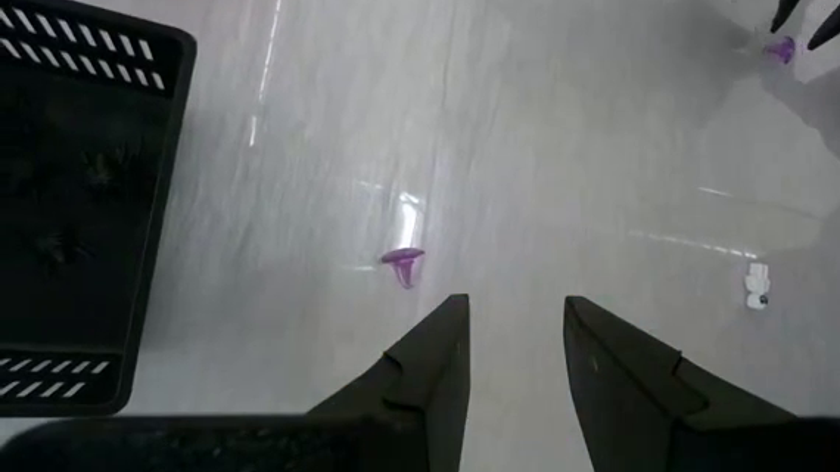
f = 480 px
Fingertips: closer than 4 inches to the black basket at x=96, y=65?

Nope

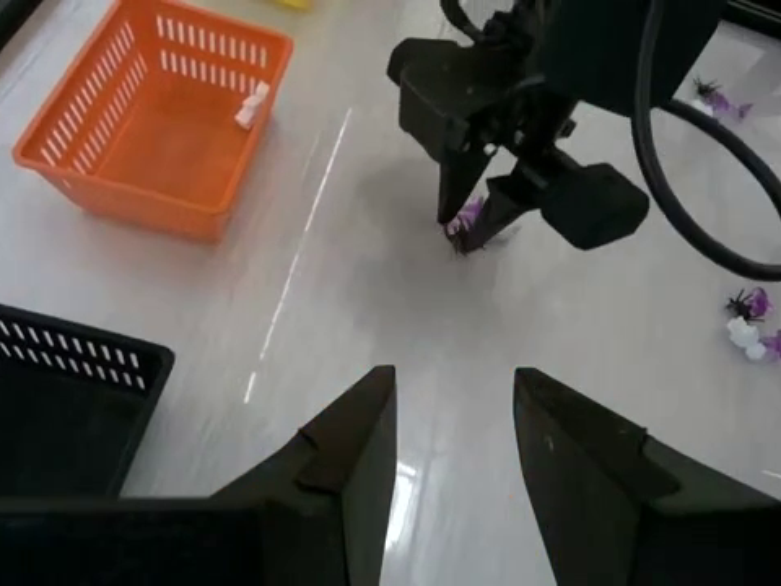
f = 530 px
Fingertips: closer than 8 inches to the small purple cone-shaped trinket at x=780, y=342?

Nope

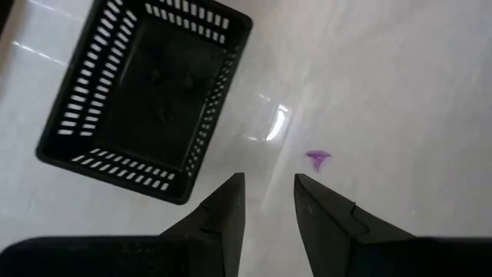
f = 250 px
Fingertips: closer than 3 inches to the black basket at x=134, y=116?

Nope

